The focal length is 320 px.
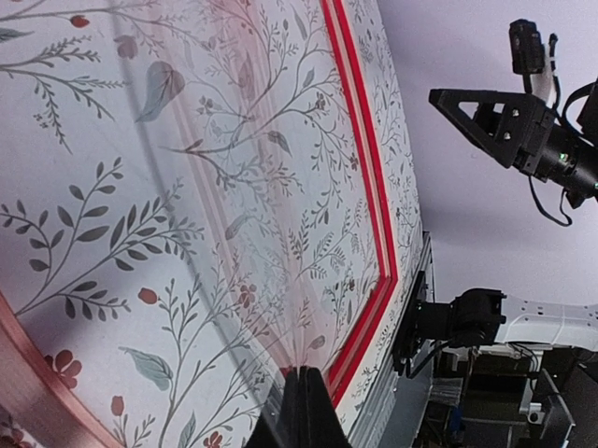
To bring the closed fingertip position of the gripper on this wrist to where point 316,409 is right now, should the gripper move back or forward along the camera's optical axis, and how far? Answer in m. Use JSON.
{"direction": "back", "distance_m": 0.026}

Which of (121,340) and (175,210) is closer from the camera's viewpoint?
(121,340)

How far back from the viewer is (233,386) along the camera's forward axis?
156 millimetres

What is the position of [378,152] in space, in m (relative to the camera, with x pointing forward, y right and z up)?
(0.323, 0.087, 0.071)

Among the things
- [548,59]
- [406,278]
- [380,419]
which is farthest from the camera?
[406,278]

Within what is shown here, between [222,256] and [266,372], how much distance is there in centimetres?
8.3

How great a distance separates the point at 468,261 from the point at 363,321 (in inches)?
17.30

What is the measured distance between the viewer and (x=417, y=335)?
0.465m

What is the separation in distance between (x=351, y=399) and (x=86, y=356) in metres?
0.281

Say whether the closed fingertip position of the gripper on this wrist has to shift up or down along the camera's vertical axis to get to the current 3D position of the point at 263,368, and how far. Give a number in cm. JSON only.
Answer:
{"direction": "down", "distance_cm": 3.8}

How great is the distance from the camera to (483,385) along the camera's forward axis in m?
2.922

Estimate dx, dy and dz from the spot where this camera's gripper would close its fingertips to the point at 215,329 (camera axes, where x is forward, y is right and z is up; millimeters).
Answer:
(55, -41, -3)

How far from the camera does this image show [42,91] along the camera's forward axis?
0.080 meters

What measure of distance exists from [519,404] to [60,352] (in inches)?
38.22

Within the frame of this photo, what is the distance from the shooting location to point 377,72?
15.04 inches

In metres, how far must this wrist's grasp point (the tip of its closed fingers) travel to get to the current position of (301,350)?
0.126

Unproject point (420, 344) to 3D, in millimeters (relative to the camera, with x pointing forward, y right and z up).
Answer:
(477, 207, -210)

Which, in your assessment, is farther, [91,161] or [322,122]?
[322,122]

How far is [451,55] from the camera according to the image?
0.455 m

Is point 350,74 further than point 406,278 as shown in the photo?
No

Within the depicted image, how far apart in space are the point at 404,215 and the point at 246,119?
1.122ft

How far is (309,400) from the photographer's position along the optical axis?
0.234 ft

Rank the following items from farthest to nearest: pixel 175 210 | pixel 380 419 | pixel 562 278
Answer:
pixel 562 278 → pixel 380 419 → pixel 175 210

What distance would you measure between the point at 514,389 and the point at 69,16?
4.219 metres

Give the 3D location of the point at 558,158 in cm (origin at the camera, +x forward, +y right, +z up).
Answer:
(22.7, 24.8, 5.8)

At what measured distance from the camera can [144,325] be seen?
4.56 inches

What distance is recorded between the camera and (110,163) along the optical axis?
10.6 cm
